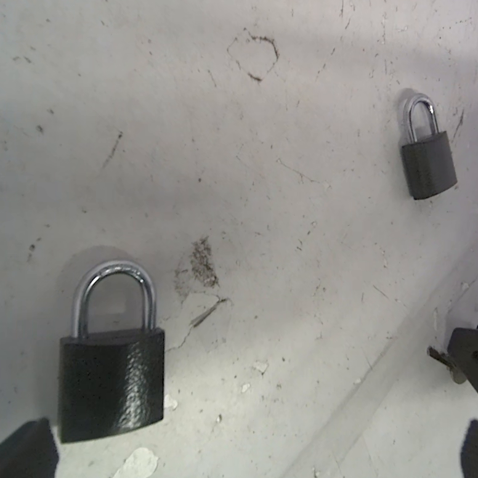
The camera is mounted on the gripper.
[request] how wide the padlock at pixel (111, 364) is? Reply in plain English.
[reply] The real-world width of the padlock at pixel (111, 364) is close to 1.2 in.
[request] How far away does the silver shackle at pixel (115, 267) sit from the point where this was shot? Reply in plain English.
[reply] From the viewpoint of this photo, the silver shackle at pixel (115, 267) is 5.4 in away.
[request] Camera distance of the padlock at pixel (111, 364)? Reply in plain English.
[reply] The distance between the lens and the padlock at pixel (111, 364) is 5.1 in.
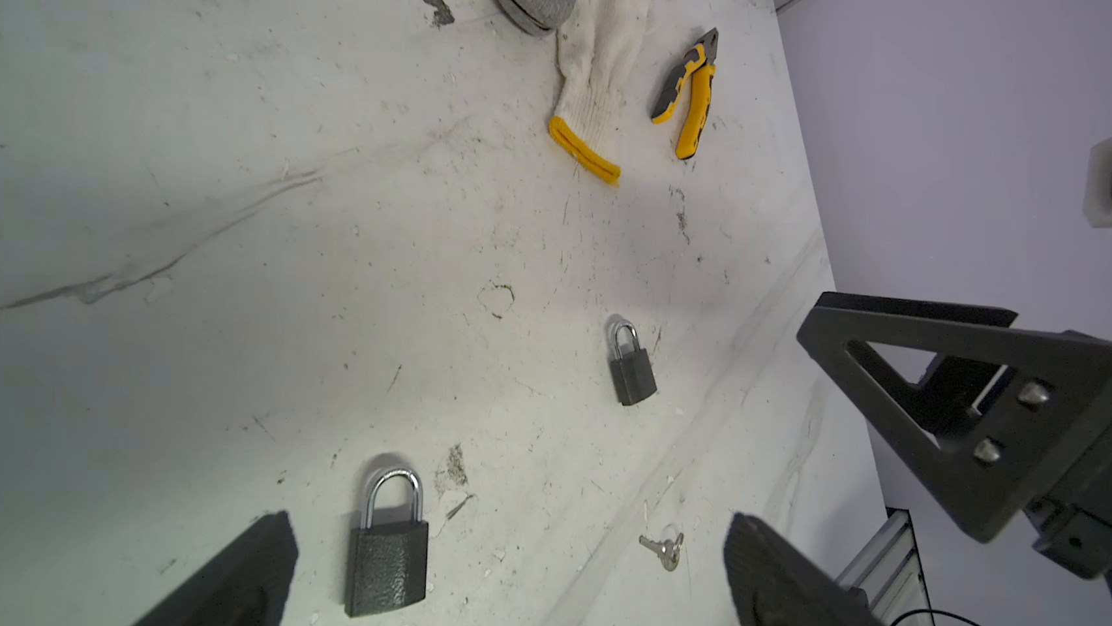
[request] How far away does the padlock at pixel (389, 549) sit from the point where this was shot? Reply in plain English.
[reply] From the viewpoint of this photo, the padlock at pixel (389, 549) is 7.0 in away.
[request] Camera distance of the key? Reply in plain English.
[reply] The distance between the lens and the key is 11.6 in.
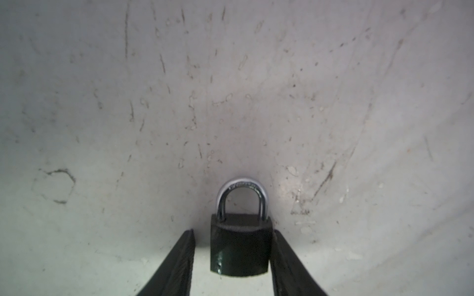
[request] How far away does the padlock sit from the point where this was shot? Reply in plain English.
[reply] From the viewpoint of this photo, the padlock is 3.2 in away.
[request] Camera distance of the silver shackle? Reply in plain English.
[reply] The distance between the lens and the silver shackle is 3.5 in.
